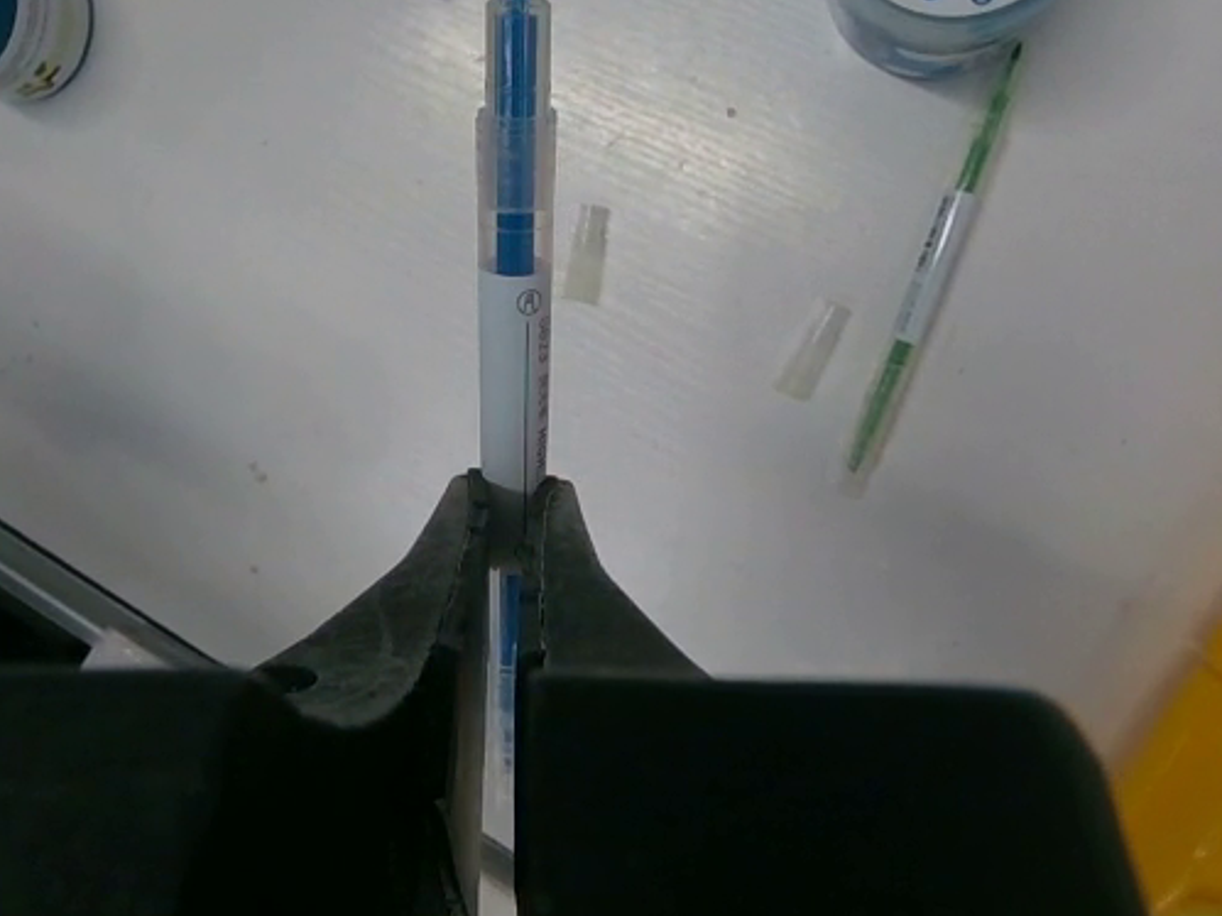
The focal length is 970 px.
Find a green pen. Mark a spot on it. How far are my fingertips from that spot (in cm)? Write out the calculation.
Where the fingertips would meet: pixel (514, 501), depth ≈ 14.9 cm
Green pen: pixel (953, 224), depth ≈ 29.1 cm
Ahead = object depth − fingertip depth = 29.1 − 14.9 = 14.2 cm
Right of the fingertips ≈ 12.8 cm
Down from the fingertips ≈ -6.6 cm
Straight-line distance = √(ahead² + right² + down²) = √(14.2² + 12.8² + (-6.6)²) = 20.2 cm
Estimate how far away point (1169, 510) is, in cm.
28.9
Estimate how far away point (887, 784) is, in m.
0.031
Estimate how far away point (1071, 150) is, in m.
0.285
